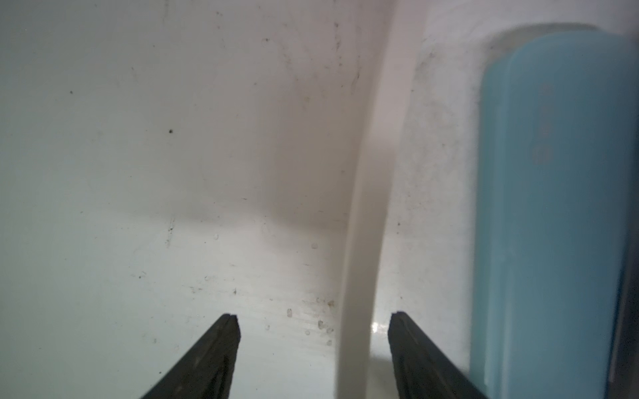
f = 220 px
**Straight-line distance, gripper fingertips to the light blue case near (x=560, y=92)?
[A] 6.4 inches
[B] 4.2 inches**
[A]

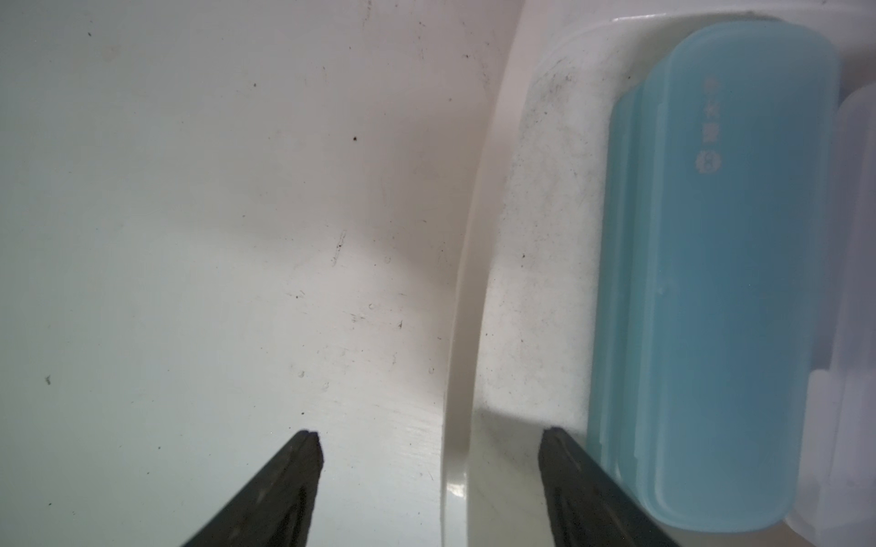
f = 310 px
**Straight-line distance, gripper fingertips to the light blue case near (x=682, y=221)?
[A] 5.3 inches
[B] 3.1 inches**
[A]

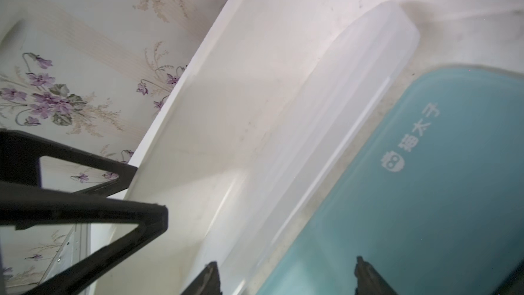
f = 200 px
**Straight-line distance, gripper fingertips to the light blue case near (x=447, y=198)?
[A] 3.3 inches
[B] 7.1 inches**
[A]

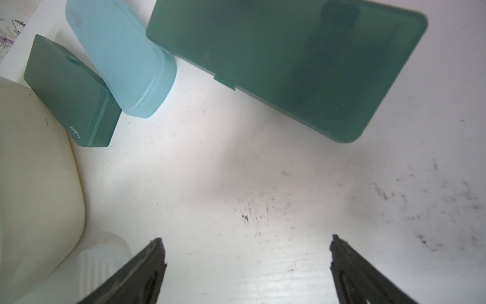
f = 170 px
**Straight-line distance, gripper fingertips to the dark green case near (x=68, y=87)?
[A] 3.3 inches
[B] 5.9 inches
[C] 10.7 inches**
[C]

